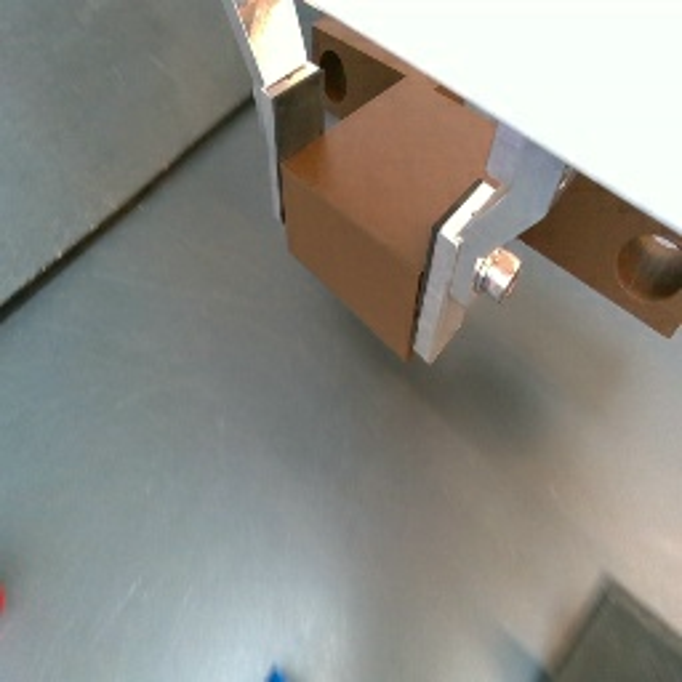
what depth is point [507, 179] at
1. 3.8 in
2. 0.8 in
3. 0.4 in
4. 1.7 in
1. 3.8 in
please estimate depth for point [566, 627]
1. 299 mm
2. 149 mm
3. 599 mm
2. 149 mm
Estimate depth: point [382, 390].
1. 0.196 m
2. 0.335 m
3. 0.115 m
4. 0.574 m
1. 0.196 m
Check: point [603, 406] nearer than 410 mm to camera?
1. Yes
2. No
1. Yes
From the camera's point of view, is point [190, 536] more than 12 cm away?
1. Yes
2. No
1. Yes
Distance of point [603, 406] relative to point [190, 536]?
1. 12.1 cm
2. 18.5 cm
2. 18.5 cm
